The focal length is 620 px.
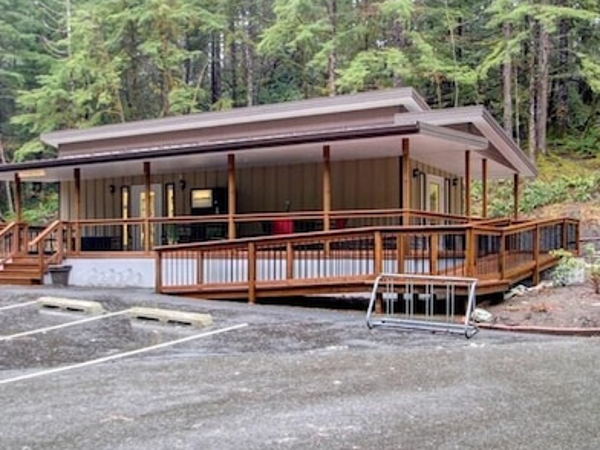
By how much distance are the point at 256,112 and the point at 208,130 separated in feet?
5.29

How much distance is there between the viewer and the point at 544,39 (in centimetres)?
2574

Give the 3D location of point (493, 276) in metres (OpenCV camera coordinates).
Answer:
(3.05, 0.81, 9.72)

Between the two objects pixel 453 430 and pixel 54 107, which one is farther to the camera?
pixel 54 107

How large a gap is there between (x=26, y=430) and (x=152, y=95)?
29535mm

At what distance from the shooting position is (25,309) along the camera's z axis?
10.3 m

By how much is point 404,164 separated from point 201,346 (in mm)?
5917

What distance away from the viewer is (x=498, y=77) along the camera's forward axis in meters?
30.1

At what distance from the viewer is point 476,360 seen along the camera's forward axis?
6.26 metres

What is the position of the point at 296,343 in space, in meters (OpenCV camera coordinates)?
(-0.05, 1.44, 7.43)

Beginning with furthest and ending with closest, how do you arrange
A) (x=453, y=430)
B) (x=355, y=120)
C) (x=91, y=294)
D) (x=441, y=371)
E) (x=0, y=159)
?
(x=0, y=159) → (x=355, y=120) → (x=91, y=294) → (x=441, y=371) → (x=453, y=430)

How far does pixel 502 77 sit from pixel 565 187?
8.68 meters

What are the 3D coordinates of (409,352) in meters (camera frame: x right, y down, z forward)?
(1.21, 1.41, 6.77)

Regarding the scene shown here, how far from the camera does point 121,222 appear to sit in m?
14.0

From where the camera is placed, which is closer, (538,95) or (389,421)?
(389,421)

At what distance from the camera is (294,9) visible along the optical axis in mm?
23979

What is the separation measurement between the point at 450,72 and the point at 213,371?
21.2 metres

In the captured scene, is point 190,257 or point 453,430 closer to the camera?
point 453,430

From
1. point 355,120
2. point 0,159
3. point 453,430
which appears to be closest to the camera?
point 453,430

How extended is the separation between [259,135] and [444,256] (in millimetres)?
7096

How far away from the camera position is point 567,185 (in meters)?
22.8

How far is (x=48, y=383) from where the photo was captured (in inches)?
226

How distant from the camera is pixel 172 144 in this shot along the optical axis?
17103 mm
